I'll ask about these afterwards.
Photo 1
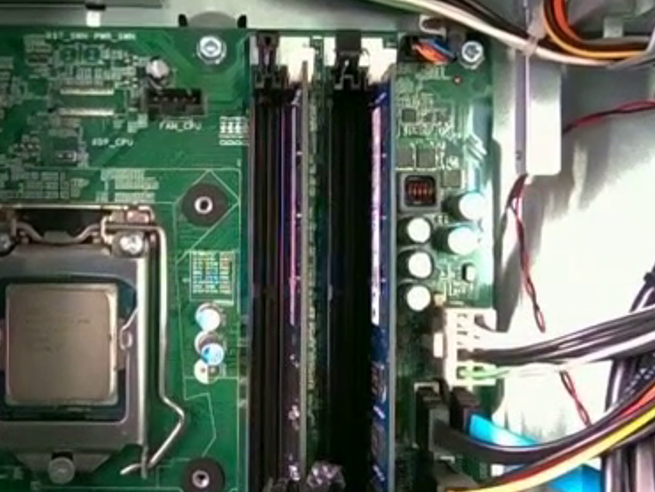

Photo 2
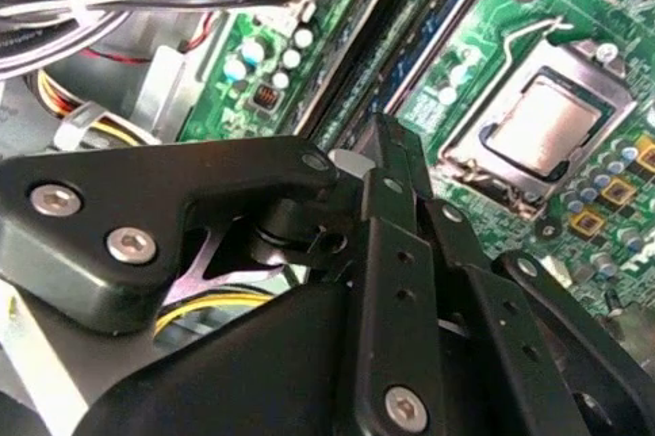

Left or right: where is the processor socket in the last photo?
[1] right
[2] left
1
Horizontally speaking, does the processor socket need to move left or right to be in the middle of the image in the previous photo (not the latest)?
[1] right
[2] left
1
